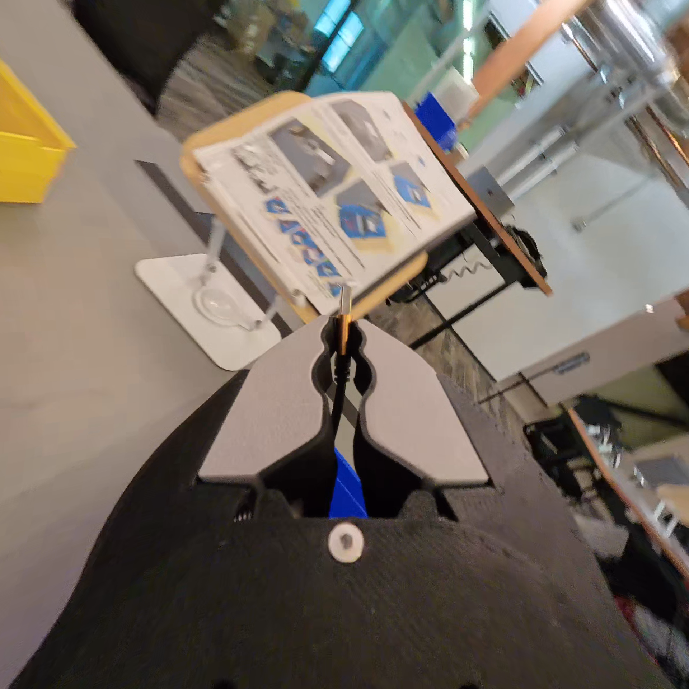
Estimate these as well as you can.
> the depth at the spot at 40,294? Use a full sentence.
Along the camera's viewing axis, the spot at 40,294 is 33.4 cm out.
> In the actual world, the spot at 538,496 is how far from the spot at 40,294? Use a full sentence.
The spot at 538,496 and the spot at 40,294 are 48.6 cm apart.
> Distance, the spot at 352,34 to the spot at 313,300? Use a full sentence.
The vector from the spot at 352,34 to the spot at 313,300 has a length of 638.3 cm.
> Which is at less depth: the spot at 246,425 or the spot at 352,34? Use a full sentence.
For the spot at 246,425 versus the spot at 352,34, closer to the camera is the spot at 246,425.
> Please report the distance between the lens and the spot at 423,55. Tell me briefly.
The scene depth at the spot at 423,55 is 403.4 cm.
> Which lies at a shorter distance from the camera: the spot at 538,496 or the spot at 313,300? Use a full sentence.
The spot at 538,496 and the spot at 313,300 differ in depth, and the closer of them is the spot at 538,496.
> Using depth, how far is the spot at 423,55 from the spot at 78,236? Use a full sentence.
Measured in 3D, the distance from the spot at 423,55 to the spot at 78,236 is 552.0 cm.
